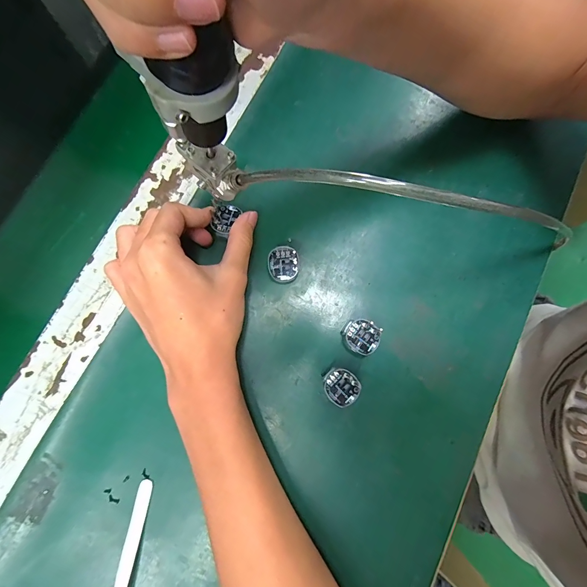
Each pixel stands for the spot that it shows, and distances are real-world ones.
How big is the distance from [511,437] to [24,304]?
513mm

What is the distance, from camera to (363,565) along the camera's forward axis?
22.3 cm

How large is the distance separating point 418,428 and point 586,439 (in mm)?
117

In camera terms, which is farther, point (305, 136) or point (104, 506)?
point (305, 136)

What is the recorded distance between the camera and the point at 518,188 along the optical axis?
27.4cm

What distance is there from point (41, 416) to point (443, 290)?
1.073 ft

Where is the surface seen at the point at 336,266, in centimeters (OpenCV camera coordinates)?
(3.6, -2.3, 26.0)

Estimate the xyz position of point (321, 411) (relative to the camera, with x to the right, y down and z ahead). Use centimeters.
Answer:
(2.1, 9.0, 24.0)

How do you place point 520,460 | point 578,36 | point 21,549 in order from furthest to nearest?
point 520,460 → point 21,549 → point 578,36

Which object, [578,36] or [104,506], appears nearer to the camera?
[578,36]

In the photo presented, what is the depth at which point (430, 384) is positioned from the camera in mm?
242

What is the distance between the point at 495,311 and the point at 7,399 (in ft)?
1.269

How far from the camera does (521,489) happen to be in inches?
12.81

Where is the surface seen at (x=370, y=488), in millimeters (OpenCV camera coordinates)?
(57, 144, 231)

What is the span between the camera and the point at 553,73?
7.74 inches

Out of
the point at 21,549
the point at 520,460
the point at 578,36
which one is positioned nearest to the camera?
the point at 578,36

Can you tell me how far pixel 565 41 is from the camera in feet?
0.596

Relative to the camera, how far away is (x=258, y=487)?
18.5 centimetres

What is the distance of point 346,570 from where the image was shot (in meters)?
0.222

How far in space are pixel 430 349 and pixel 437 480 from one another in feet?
0.313

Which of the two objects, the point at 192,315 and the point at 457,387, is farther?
the point at 457,387

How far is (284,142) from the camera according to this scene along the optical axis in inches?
11.03

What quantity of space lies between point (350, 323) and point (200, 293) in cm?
11.5
